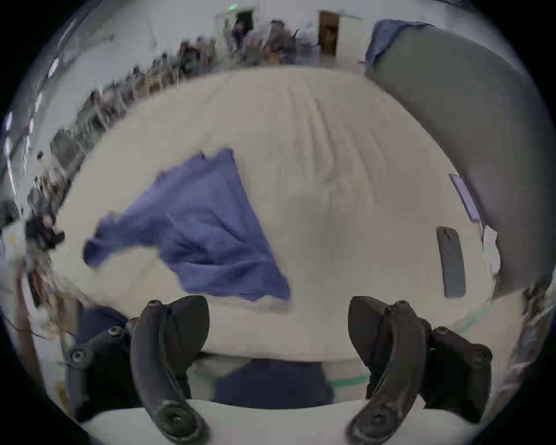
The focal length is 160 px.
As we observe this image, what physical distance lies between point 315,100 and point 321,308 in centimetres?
64.5

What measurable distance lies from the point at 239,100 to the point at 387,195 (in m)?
0.60

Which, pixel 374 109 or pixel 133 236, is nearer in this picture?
pixel 133 236

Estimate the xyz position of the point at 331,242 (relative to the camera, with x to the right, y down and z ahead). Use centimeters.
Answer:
(8.9, 3.2, 26.1)

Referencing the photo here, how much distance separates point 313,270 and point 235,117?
0.49m

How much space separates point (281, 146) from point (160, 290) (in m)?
0.40

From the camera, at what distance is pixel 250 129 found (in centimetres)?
40.6

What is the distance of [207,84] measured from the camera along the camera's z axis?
709mm

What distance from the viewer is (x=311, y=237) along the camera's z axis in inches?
10.50

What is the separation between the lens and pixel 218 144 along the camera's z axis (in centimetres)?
38.5

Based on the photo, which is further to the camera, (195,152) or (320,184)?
(195,152)

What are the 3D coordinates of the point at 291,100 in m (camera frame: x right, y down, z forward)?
(0.050, -0.438, 0.488)

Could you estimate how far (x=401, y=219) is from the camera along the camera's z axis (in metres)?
0.27

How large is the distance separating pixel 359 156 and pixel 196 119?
549mm

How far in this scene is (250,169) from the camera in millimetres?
336

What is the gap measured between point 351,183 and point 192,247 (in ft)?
1.06

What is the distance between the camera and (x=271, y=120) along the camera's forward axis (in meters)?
0.42

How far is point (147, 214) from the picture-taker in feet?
0.89

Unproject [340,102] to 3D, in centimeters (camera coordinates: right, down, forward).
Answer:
(23.6, -45.6, 48.7)

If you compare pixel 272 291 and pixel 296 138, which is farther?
pixel 296 138

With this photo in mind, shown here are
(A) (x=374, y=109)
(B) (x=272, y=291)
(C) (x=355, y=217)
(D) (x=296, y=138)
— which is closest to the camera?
(B) (x=272, y=291)

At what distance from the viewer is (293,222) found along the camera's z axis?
27.9 cm

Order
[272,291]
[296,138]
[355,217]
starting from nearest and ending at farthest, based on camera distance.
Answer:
[272,291] < [355,217] < [296,138]
